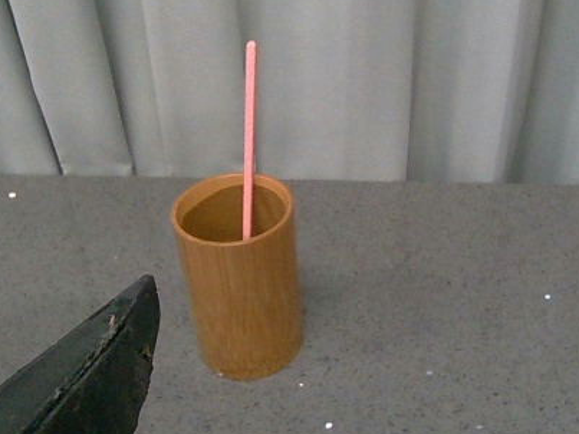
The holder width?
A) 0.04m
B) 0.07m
B
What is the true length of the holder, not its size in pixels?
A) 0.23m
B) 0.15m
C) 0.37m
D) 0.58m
B
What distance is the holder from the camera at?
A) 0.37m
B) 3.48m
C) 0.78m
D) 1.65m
A
